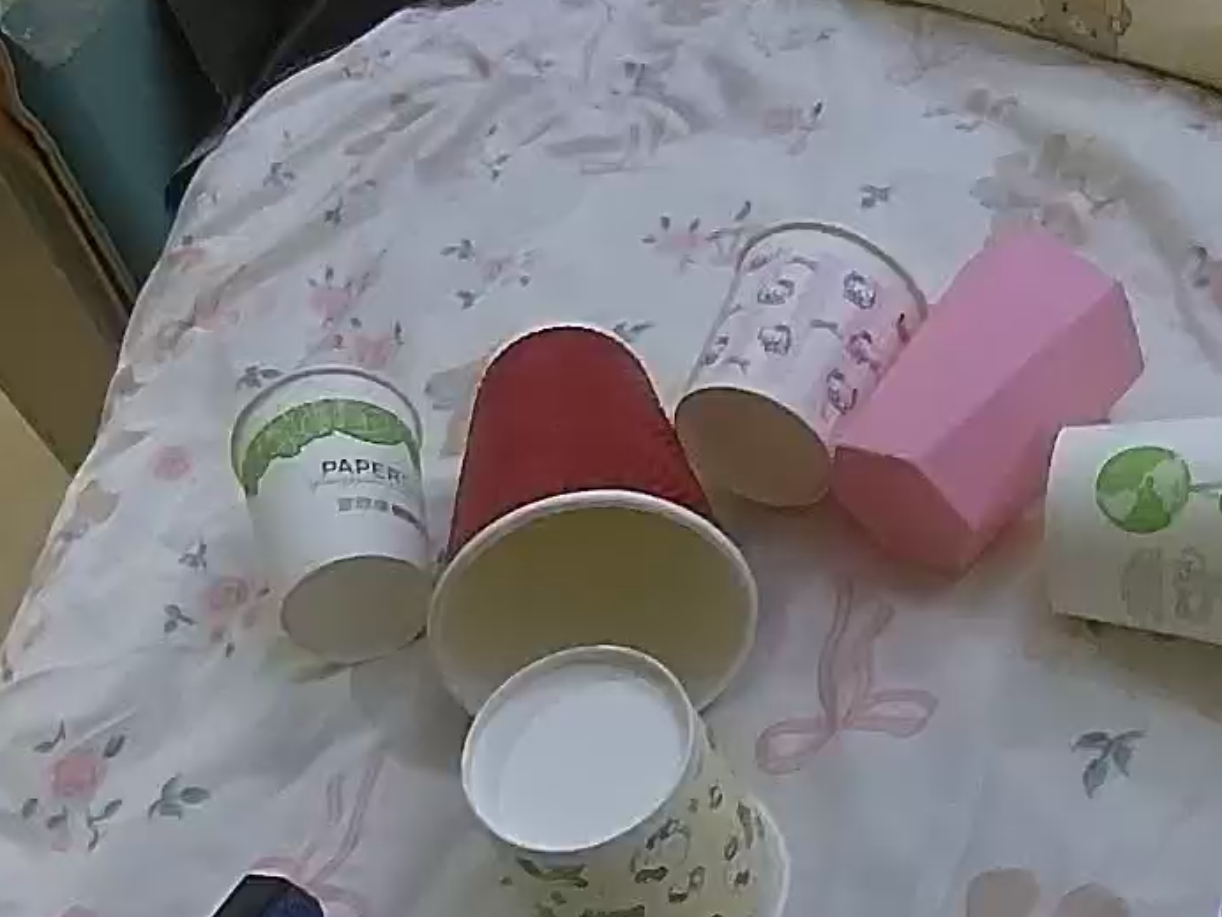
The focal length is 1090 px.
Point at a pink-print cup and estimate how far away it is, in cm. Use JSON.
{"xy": [795, 363], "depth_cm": 31.3}
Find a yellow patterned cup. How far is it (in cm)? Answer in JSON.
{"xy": [636, 847], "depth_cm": 21.7}
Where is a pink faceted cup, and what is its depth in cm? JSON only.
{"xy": [980, 416], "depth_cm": 29.5}
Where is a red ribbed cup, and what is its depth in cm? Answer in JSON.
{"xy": [574, 530], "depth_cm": 26.2}
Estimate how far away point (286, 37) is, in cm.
73.8
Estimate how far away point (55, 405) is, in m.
0.89
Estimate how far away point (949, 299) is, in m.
0.33
